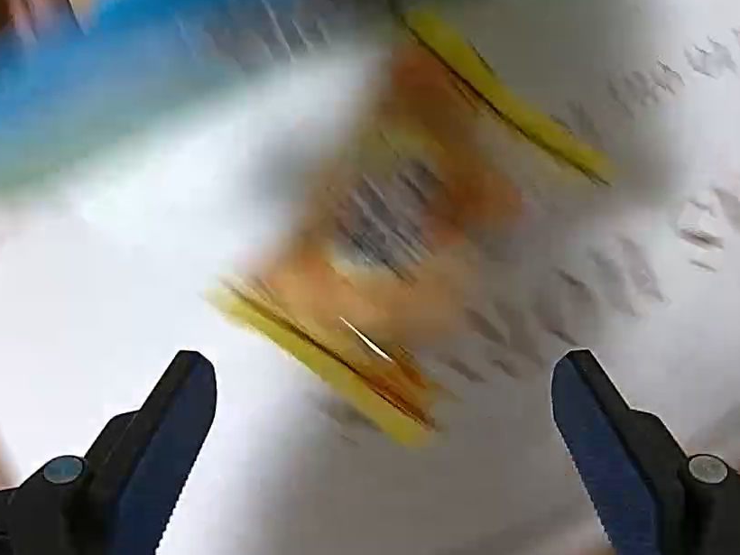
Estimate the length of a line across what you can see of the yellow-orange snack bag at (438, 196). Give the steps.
Physical span ≈ 12.7 cm
Edges: (317, 372), (510, 94)
Span in pixels = √((510 - 317)² + (372 - 94)²) = 338 px
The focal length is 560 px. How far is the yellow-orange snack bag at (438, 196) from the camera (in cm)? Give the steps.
Depth = focal length · physical span / span in pixels = 560 · 12.7 / 338 = 21.0 cm
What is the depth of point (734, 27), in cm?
19.8
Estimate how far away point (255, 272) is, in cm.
20.2
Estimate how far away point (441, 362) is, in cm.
19.9
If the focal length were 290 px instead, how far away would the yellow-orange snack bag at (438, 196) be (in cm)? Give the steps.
Depth = focal length · physical span / span in pixels = 290 · 12.7 / 338 = 10.9 cm
